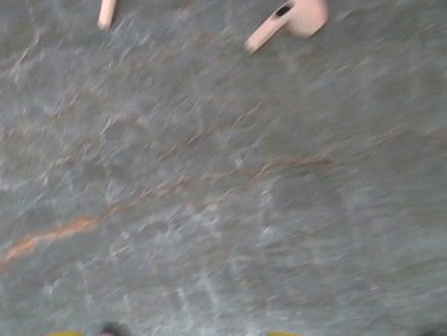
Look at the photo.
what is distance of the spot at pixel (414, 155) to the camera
0.183 m
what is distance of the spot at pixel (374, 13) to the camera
0.187 m
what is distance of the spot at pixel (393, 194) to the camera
0.184 m
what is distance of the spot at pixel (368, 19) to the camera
0.188 m
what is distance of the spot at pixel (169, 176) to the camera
0.201 m
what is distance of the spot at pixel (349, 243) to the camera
0.187 m
